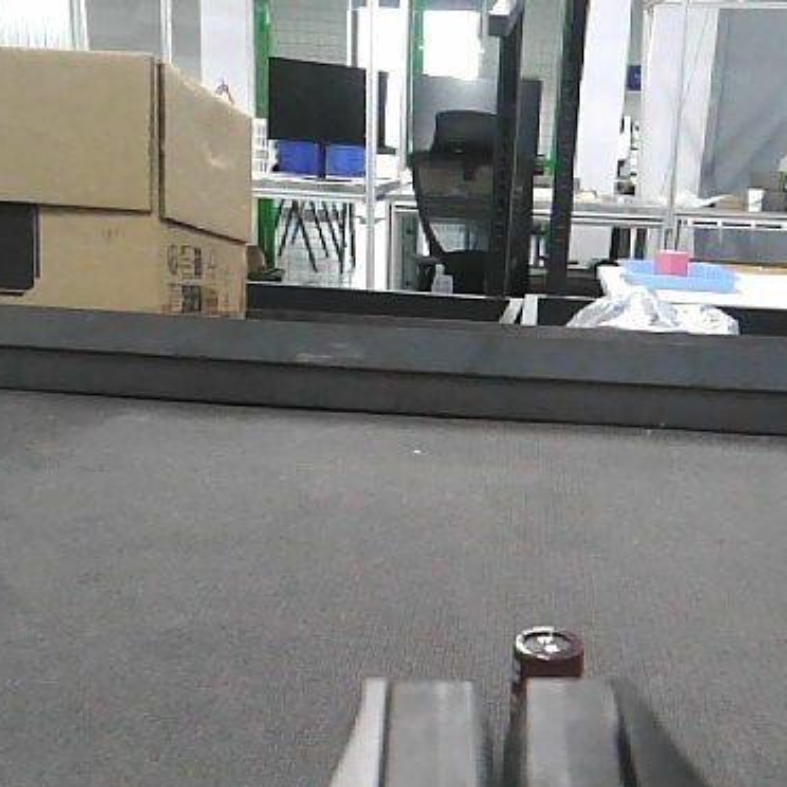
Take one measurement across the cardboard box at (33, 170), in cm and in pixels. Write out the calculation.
Actual size ≈ 20.9 cm
Edge pixels: (26, 304), (41, 51)
Apparent size = √((41 - 26)² + (304 - 51)²) = 253 px
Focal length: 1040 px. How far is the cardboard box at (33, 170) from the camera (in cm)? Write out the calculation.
Depth = focal length × actual size / apparent size = 1040 × 20.9 / 253 = 85.9 cm
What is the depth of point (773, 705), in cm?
46.2
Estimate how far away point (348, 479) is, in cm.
73.2
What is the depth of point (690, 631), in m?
0.526
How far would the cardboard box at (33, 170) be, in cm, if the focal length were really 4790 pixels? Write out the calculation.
Depth = focal length × actual size / apparent size = 4790 × 20.9 / 253 = 395.7 cm
